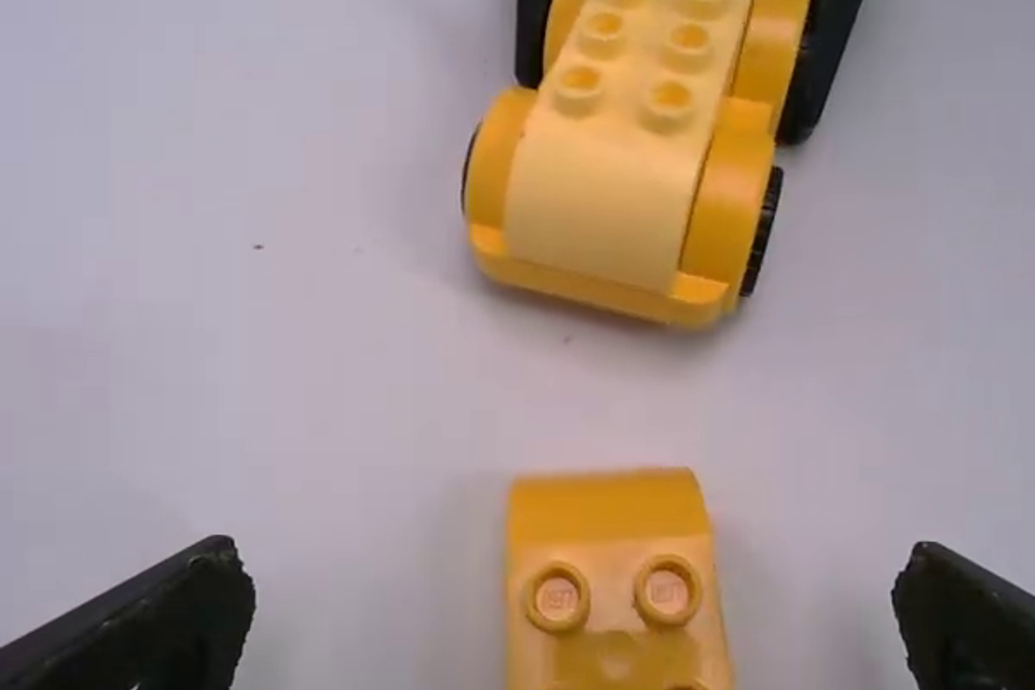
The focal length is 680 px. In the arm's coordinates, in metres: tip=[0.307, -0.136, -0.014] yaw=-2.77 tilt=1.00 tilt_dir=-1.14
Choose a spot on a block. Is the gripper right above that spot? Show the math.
Block: at (613, 658)
Where the gripper would land: (572, 583)
Gap right in the image ≈ 0.006 m
Gap up in the image ≈ -0.010 m
Image right, in the arm's axes = (cos(yaw), sin(yaw)) = (cos(-2.77), sin(-2.77)) = (-0.932, -0.363)
Image up, in the arm's axes = (-sin(yaw), cos(yaw)) = (0.363, -0.932)
Move = gap right · image right + gap up · image up = 0.006 · (-0.932, -0.363) + (-0.010) · (0.363, -0.932) = (-0.009, 0.007) m
Target = tip + move = (0.307, -0.136) + (-0.009, 0.007) = (0.298, -0.129) m
Length of the move = √((-0.009)² + 0.007²) = 0.011 m
Lined up (within 0.02 m)? 0.011 < 0.02, so yes
